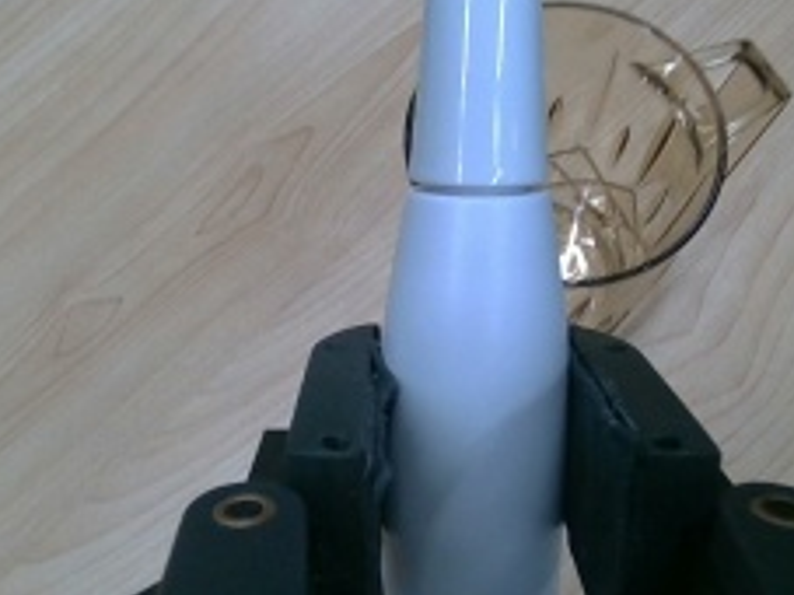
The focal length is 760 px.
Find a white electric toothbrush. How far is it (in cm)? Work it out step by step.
Pixel: (477, 316)
Edges: (386, 346), (564, 346)
Size in pixels = 564 − 386 = 178 px
Actual size ≈ 2.2 cm
Depth = focal length × actual size ÷ size in pixels = 760 × 2.2 ÷ 178 = 9.4 cm
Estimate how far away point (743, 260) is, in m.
0.28
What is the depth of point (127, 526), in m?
0.26
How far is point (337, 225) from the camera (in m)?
0.29
